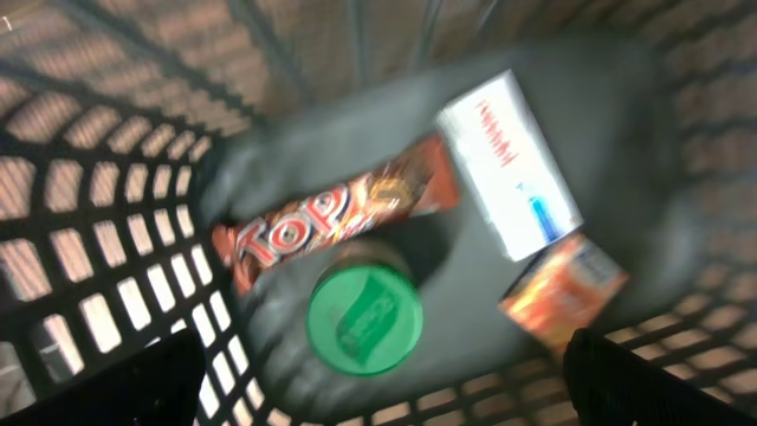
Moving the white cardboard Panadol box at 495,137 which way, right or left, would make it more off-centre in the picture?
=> right
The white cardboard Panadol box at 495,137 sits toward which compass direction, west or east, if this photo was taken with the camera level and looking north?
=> east
